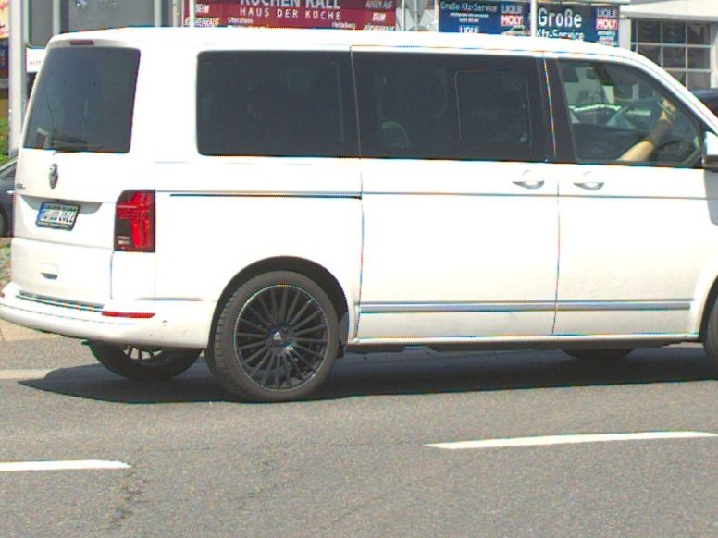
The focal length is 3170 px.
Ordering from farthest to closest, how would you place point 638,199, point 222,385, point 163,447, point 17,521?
point 638,199, point 222,385, point 163,447, point 17,521

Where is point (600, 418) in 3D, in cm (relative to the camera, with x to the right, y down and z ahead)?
(124, 76, 1623)

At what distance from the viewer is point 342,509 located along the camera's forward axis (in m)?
12.3

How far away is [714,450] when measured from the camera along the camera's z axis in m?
14.6

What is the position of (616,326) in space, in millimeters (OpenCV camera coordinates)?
(1398, 310, 17225)

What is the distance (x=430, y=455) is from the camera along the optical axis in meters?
14.5

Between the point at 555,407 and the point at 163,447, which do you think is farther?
the point at 555,407

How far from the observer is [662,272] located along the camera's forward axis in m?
17.3

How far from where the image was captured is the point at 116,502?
12.6m

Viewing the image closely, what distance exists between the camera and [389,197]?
16.6 meters

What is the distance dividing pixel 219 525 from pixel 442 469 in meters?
1.99

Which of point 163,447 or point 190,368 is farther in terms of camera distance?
point 190,368

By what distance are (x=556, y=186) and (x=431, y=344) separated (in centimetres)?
112

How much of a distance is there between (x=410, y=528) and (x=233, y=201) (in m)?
4.89

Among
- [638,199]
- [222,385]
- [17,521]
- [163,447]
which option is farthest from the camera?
[638,199]

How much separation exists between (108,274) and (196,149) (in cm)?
78

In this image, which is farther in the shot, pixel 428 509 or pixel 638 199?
pixel 638 199

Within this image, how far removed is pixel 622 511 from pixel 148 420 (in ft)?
14.6

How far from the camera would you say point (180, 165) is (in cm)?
1615

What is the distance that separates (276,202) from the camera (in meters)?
16.3

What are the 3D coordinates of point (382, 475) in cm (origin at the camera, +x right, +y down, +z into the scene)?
(10, 87, 1345)

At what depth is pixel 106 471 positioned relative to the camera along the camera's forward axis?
13595mm

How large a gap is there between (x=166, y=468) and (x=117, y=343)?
2347mm
